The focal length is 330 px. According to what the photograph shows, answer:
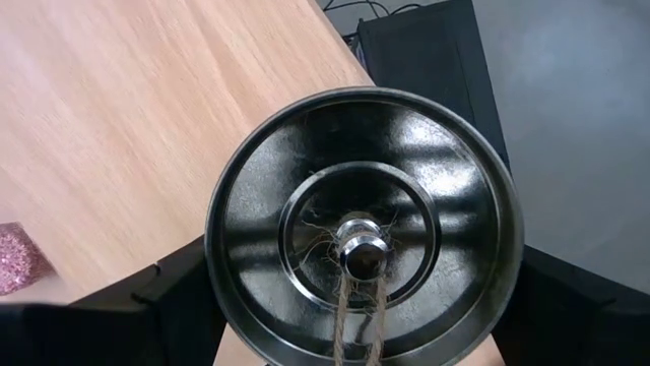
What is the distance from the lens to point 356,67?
0.174 metres

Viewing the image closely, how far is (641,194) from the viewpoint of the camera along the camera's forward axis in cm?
115.7

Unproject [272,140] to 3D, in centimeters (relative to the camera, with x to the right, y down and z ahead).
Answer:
(-1.2, -1.0, 7.8)

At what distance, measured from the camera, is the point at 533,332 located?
0.073 meters

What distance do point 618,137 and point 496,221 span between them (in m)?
1.463

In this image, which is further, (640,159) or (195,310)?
(640,159)

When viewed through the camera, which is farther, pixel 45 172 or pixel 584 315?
pixel 45 172

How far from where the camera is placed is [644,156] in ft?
3.761

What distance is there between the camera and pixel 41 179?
0.177 meters

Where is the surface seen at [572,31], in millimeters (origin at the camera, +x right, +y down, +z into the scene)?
(855, -517, 1118)

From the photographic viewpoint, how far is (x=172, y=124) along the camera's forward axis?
174mm

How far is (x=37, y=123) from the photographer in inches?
6.87

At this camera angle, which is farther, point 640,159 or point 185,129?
point 640,159

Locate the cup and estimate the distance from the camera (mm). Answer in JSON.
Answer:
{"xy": [363, 229], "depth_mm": 78}

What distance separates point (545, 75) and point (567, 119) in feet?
0.559

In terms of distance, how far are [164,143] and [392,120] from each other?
141mm

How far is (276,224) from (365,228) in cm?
2.2

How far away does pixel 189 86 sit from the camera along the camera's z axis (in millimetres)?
173
